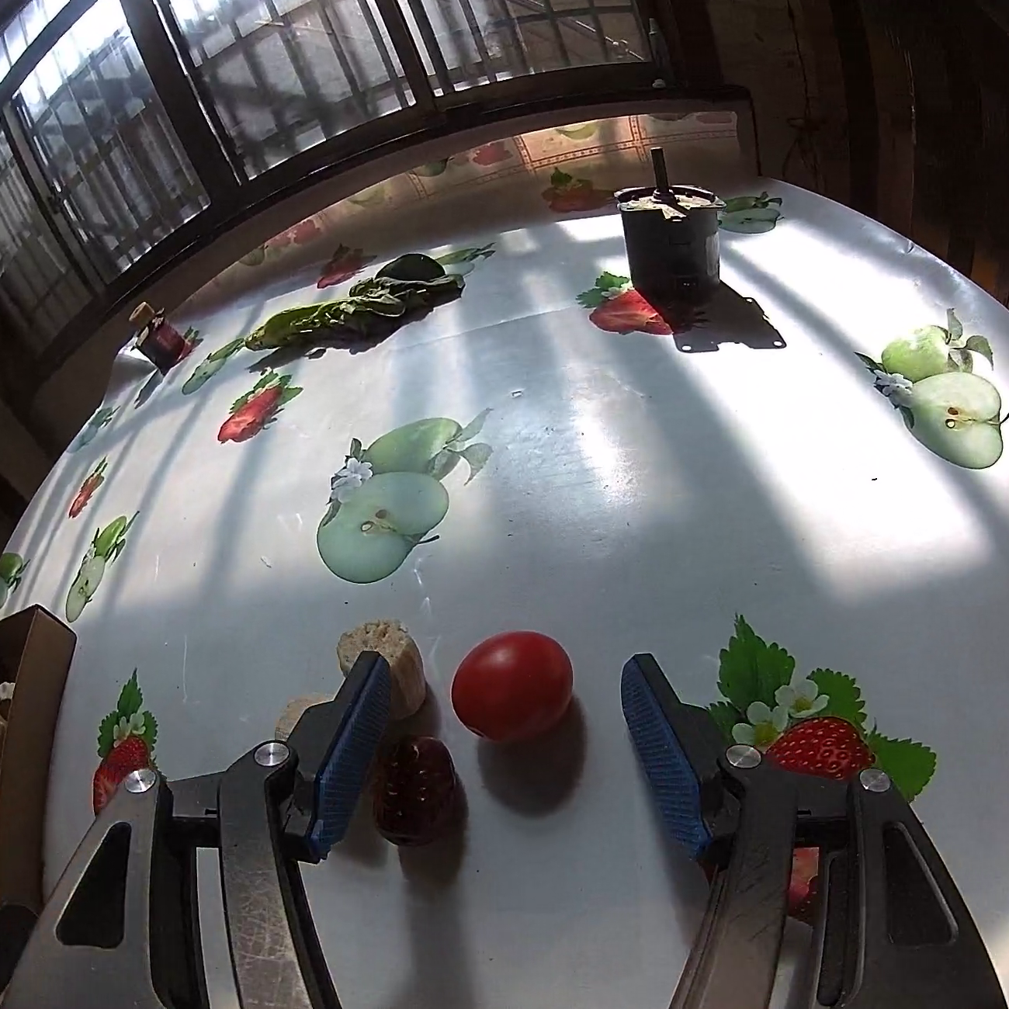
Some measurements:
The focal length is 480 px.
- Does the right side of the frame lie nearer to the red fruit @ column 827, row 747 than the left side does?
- Yes
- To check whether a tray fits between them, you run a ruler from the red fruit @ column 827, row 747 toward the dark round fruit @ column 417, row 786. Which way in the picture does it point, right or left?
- Left
